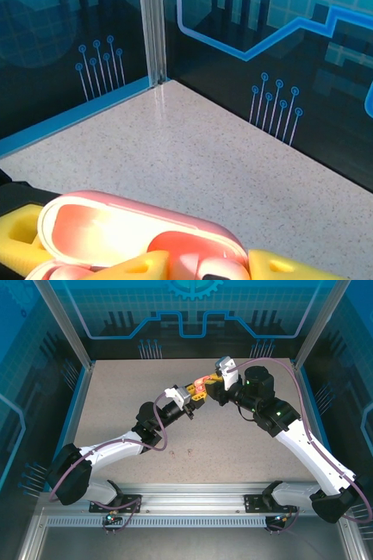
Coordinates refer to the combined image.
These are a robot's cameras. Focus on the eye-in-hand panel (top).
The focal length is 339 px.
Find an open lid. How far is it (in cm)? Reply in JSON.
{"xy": [124, 229], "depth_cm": 9.6}
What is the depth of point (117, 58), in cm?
84.8
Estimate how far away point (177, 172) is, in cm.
65.5
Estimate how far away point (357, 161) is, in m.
0.620
